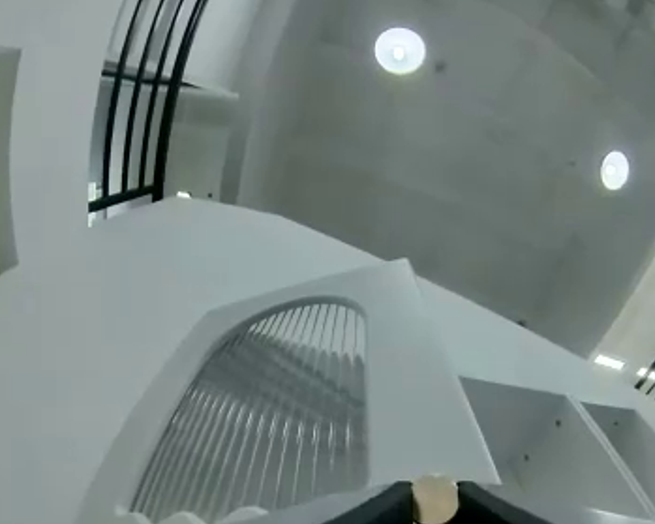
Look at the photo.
depth at the spot at (445,107) (centimeters)	374
the spot at (481,271) distance from viewpoint (centimeters)	431
depth reading for the spot at (378,250) (centimeters)	467
